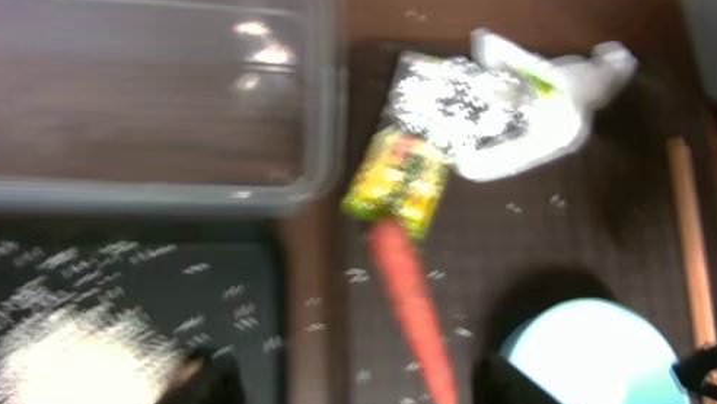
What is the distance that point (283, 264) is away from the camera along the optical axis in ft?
1.051

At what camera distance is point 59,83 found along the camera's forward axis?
12.97 inches

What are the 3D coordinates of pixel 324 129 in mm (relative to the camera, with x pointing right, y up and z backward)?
(-18, 38, -248)

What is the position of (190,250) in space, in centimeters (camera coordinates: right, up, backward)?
(-11.2, -3.2, -31.4)

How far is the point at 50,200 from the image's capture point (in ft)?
0.746

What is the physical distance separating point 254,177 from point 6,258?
0.542ft

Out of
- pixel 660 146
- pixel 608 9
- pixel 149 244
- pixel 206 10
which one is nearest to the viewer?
pixel 206 10

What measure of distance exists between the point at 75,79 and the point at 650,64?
448 millimetres

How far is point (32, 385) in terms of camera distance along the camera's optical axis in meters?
0.285

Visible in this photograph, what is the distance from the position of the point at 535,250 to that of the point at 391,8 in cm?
21.9

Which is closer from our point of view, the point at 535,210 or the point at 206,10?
the point at 206,10

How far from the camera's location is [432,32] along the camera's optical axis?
37.8cm

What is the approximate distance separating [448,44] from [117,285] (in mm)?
298

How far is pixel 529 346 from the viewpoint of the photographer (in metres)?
0.316

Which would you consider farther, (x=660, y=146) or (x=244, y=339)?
(x=660, y=146)

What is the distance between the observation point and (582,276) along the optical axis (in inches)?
13.61

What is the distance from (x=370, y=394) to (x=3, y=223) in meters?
0.258

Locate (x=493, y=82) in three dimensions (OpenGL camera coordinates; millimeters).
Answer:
(90, 80, -317)

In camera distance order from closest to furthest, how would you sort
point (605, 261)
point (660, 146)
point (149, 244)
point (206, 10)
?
point (206, 10) < point (149, 244) < point (605, 261) < point (660, 146)

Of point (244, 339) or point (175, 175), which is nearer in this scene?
point (244, 339)

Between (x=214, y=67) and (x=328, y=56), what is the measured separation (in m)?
0.126

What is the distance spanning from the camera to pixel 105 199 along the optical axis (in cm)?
22.6

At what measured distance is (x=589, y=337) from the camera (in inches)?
12.58
